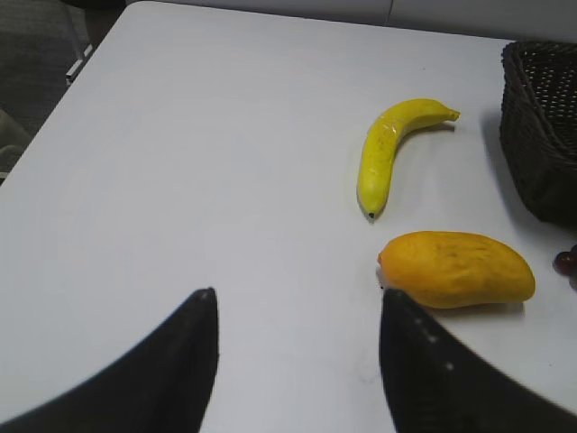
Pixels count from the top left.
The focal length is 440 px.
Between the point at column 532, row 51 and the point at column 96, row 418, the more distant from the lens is the point at column 532, row 51.
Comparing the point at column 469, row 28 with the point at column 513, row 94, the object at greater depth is the point at column 469, row 28.
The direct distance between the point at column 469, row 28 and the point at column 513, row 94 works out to 30.3 cm.
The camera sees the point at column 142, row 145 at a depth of 49.1 cm.
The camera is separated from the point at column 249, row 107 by 53.9 cm.
